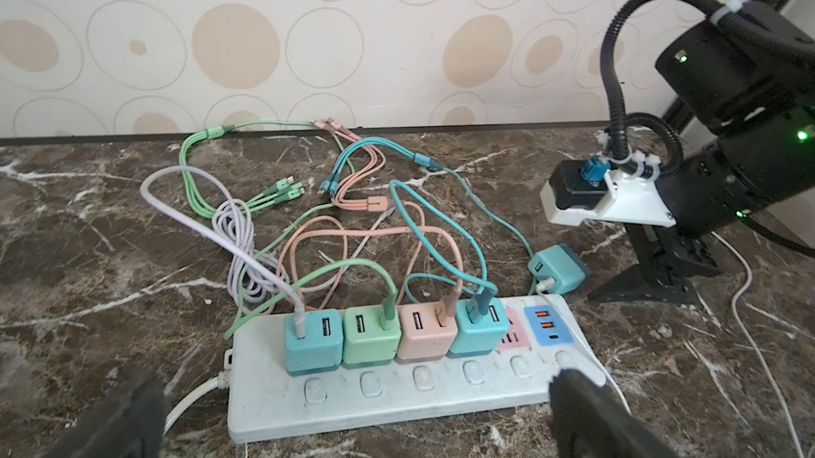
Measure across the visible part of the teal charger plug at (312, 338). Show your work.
True size ≈ 4.3 cm
Opposite edges: (310, 312), (316, 372)
Size in pixels = √((316 − 310)² + (372 − 312)²) = 60 px
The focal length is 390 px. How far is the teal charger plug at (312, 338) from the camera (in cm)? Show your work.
Distance from the camera = focal length × true size ÷ size in pixels = 390 × 4.3 ÷ 60 = 27.9 cm
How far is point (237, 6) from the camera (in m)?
0.455
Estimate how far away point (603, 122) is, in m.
0.680
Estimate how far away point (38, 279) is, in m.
0.348
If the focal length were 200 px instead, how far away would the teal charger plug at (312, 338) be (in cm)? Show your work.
Distance from the camera = focal length × true size ÷ size in pixels = 200 × 4.3 ÷ 60 = 14.3 cm
